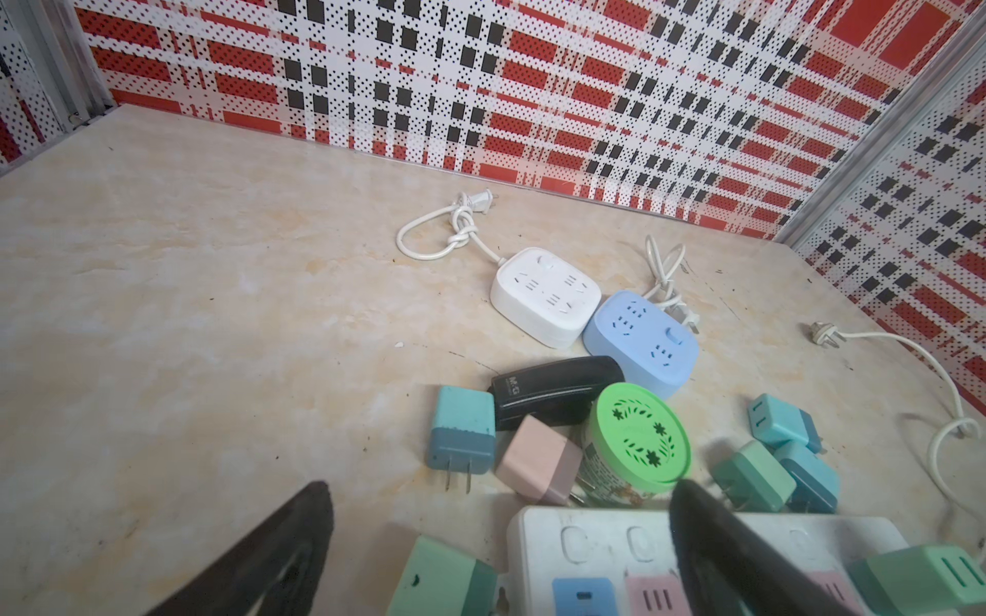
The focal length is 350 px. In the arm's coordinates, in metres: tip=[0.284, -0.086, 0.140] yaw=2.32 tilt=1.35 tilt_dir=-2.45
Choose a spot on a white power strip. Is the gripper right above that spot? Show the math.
White power strip: pixel (604, 553)
Spot straight below the gripper: (437, 603)
Gap right in the picture ≈ 0.089 m
Gap up in the picture ≈ 0.025 m
Picture right, in the arm's axes = (cos(yaw), sin(yaw)) = (cos(2.32), sin(2.32)) = (-0.681, 0.732)
Picture up, in the arm's axes = (-sin(yaw), cos(yaw)) = (-0.732, -0.681)
Move = gap right × picture right + gap up × picture up = 0.089 × (-0.681, 0.732) + 0.025 × (-0.732, -0.681) = (-0.079, 0.048) m
New position = tip + move = (0.284, -0.086) + (-0.079, 0.048) = (0.205, -0.038) m
Distance to move = √((-0.079)² + 0.048²) = 0.092 m
Lined up (within 0.02 m)? 0.092 ≥ 0.02, so no
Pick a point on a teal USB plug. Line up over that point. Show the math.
Teal USB plug: pixel (463, 432)
Spot straight below the gripper: (437, 603)
Gap right in the picture ≈ 0.006 m
Gap up in the picture ≈ 0.080 m
Picture right, in the arm's axes = (cos(yaw), sin(yaw)) = (cos(2.32), sin(2.32)) = (-0.681, 0.732)
Picture up, in the arm's axes = (-sin(yaw), cos(yaw)) = (-0.732, -0.681)
Move = gap right × picture right + gap up × picture up = 0.006 × (-0.681, 0.732) + 0.080 × (-0.732, -0.681) = (-0.063, -0.050) m
New position = tip + move = (0.284, -0.086) + (-0.063, -0.050) = (0.221, -0.136) m
Distance to move = √((-0.063)² + (-0.050)²) = 0.080 m
Already lined up (within 0.02 m)? 0.080 ≥ 0.02, so no
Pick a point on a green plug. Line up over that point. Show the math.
Green plug: pixel (905, 578)
Spot straight below the gripper: (437, 603)
Gap right in the picture ≈ 0.268 m
Gap up in the picture ≈ 0.017 m
Picture right, in the arm's axes = (cos(yaw), sin(yaw)) = (cos(2.32), sin(2.32)) = (-0.681, 0.732)
Picture up, in the arm's axes = (-sin(yaw), cos(yaw)) = (-0.732, -0.681)
Move = gap right × picture right + gap up × picture up = 0.268 × (-0.681, 0.732) + 0.017 × (-0.732, -0.681) = (-0.195, 0.185) m
New position = tip + move = (0.284, -0.086) + (-0.195, 0.185) = (0.089, 0.099) m
Distance to move = √((-0.195)² + 0.185²) = 0.269 m
Already lined up (within 0.02 m)? 0.269 ≥ 0.02, so no
